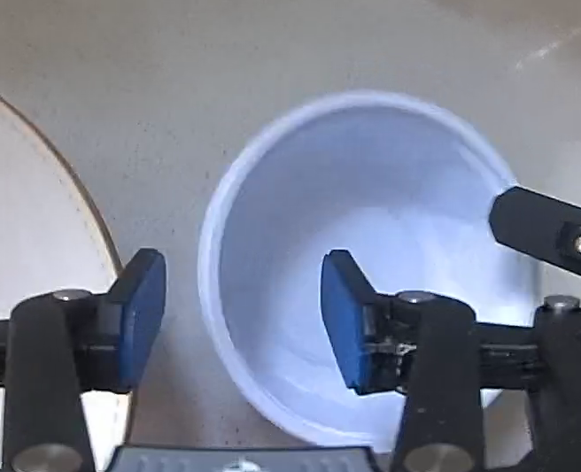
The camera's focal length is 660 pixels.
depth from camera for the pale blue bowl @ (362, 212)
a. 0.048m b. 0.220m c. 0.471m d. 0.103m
b
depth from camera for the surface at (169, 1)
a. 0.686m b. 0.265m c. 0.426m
b
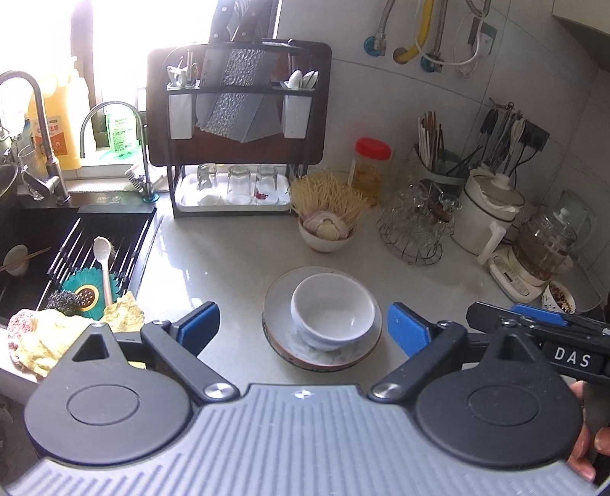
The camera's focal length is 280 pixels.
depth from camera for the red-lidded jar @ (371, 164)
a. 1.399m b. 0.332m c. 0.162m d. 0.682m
d
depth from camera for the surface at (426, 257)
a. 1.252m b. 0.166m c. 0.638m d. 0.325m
c
